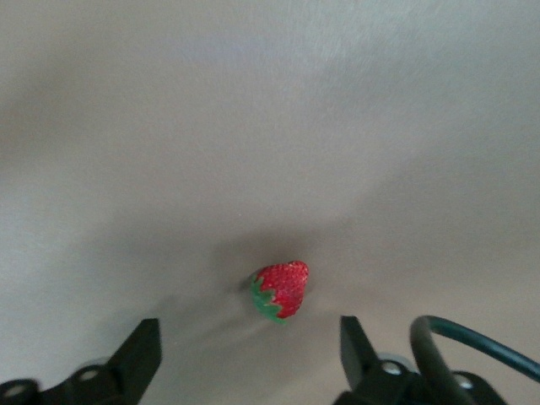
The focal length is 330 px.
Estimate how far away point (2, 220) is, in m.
0.198
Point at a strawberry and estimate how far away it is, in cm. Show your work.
Pixel: (278, 286)
Opposite edges: (271, 318), (283, 264)
Size in the image = sqrt((283 - 271)^2 + (318 - 264)^2) = 55 px
Real size: about 3.2 cm
Distance from the camera = focal length * real size / size in the image = 330 * 3.2 / 55 = 19.2 cm
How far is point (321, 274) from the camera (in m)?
0.202
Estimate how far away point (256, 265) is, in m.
0.202
